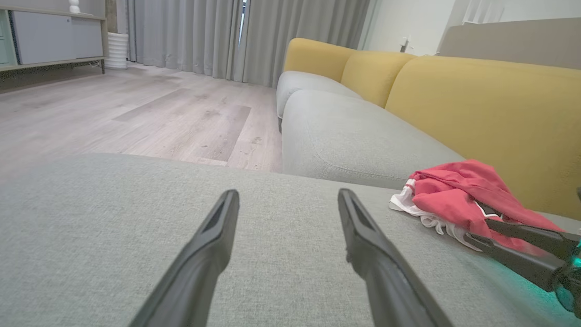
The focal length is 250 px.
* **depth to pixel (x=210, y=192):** 311 millimeters
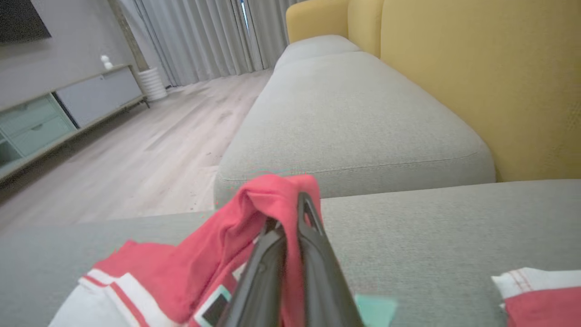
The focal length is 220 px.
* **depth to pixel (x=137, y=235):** 303 millimeters
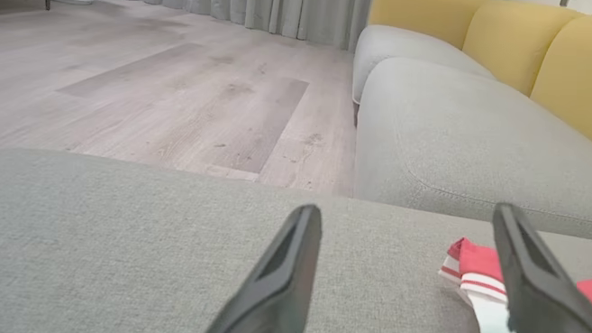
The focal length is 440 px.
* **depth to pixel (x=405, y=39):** 2093 millimeters
